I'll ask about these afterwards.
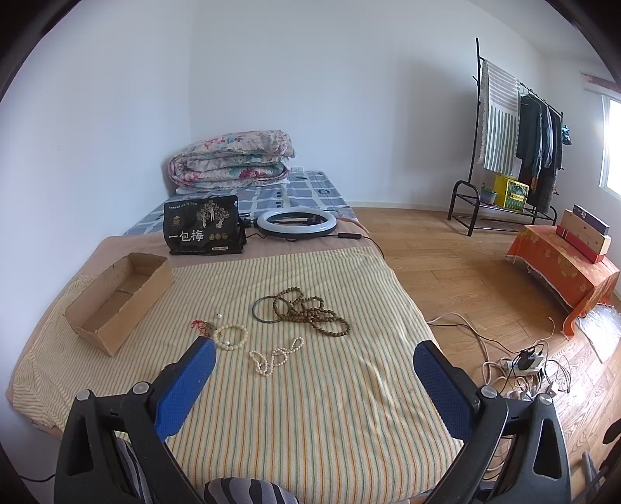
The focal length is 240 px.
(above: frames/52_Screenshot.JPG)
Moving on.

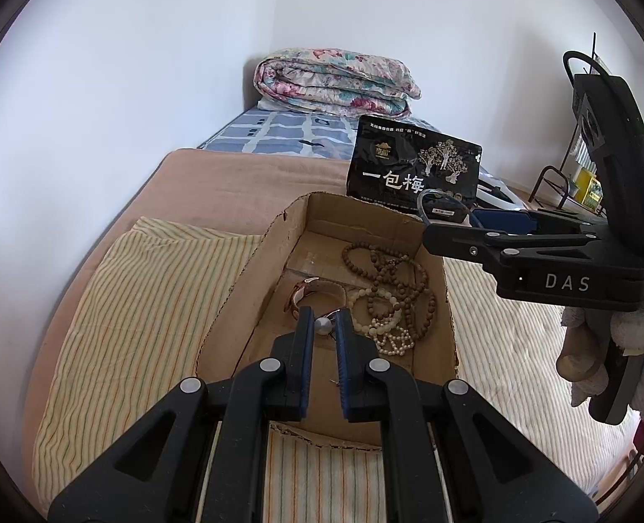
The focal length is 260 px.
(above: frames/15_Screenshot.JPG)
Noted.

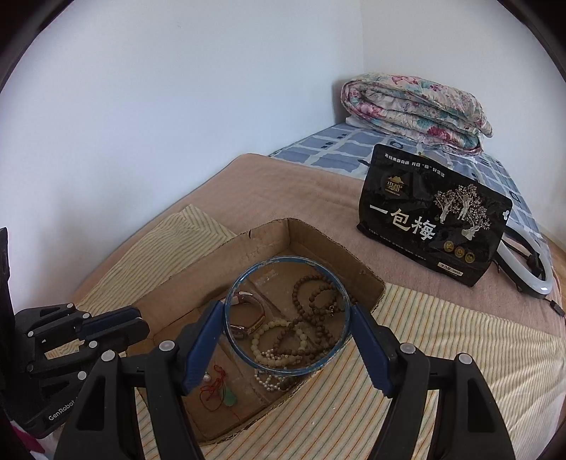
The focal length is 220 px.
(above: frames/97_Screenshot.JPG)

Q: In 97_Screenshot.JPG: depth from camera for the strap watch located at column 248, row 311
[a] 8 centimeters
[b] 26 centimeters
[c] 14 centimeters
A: b
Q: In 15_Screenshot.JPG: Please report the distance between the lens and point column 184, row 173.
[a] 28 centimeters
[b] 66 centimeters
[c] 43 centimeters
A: c
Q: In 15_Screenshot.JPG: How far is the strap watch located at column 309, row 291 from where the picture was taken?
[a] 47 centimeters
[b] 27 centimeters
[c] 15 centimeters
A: b
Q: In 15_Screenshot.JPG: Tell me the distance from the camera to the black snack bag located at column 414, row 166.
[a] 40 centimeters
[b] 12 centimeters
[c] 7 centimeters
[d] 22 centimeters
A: a
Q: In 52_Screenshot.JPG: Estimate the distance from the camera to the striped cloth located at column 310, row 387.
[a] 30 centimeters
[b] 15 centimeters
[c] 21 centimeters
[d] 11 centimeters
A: a
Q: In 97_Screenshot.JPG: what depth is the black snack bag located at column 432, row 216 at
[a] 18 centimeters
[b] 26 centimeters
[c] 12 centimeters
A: b
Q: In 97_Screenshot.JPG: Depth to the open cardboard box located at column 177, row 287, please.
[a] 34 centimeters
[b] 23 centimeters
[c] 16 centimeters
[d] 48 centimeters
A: b
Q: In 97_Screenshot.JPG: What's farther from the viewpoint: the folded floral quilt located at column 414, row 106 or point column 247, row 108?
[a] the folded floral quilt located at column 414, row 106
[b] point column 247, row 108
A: a
